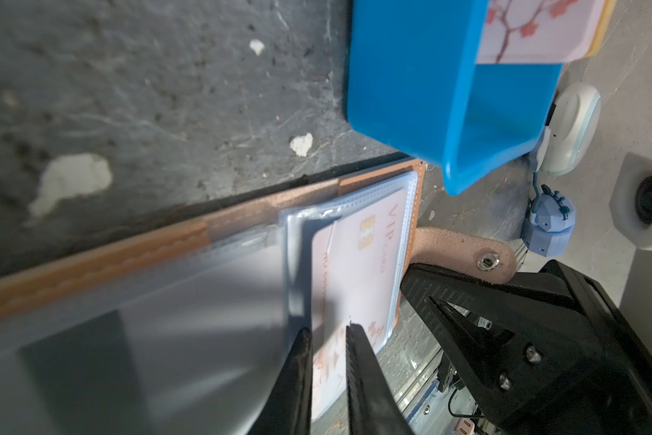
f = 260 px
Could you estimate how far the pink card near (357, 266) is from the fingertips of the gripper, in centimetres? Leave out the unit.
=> 3.0
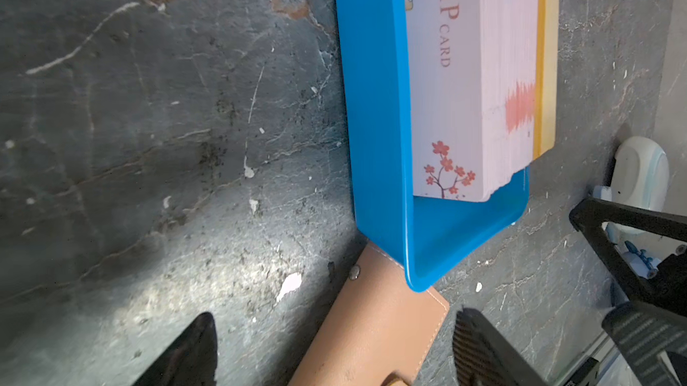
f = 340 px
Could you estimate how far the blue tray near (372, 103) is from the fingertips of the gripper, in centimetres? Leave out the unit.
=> 7.1
